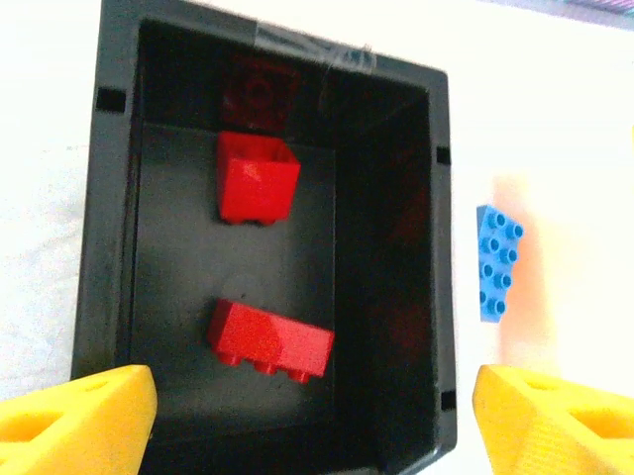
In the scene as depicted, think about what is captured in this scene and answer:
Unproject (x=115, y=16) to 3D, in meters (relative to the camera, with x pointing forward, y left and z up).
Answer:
(0.104, 0.053, 0.060)

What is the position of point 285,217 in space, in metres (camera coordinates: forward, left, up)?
(0.184, 0.012, 0.010)

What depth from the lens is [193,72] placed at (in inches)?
5.22

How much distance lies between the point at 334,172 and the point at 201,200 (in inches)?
2.81

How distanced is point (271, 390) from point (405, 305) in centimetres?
8.0

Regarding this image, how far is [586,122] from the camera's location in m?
0.316

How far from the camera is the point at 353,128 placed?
0.180 m

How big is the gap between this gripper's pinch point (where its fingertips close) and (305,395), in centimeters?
11.0

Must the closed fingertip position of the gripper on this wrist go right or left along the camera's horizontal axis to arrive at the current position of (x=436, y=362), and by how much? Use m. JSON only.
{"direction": "right", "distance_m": 0.044}

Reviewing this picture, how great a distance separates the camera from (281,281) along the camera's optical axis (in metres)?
0.195

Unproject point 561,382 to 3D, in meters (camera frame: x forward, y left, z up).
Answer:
(0.078, -0.051, -0.029)

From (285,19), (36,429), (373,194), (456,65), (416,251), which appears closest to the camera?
(36,429)

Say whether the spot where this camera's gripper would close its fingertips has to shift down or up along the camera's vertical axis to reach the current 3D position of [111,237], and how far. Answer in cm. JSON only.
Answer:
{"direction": "up", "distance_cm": 3.5}

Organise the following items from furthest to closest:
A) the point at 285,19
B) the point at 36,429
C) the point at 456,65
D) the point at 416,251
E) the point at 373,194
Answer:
the point at 456,65
the point at 285,19
the point at 373,194
the point at 416,251
the point at 36,429

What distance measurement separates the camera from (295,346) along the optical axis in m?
0.161

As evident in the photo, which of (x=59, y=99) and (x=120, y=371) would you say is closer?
(x=120, y=371)

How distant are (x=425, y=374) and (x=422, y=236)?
0.051 meters

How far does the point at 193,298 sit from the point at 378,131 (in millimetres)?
114

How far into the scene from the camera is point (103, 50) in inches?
4.04

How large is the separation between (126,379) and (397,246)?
0.112 metres

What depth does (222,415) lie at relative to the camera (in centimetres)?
17.8

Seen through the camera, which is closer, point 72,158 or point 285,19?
point 72,158

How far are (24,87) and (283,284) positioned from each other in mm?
141

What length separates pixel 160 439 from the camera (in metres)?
0.167

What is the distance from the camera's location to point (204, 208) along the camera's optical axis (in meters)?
0.184

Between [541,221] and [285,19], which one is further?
[541,221]

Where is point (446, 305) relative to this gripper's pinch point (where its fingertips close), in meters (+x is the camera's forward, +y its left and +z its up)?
(0.047, -0.048, 0.011)
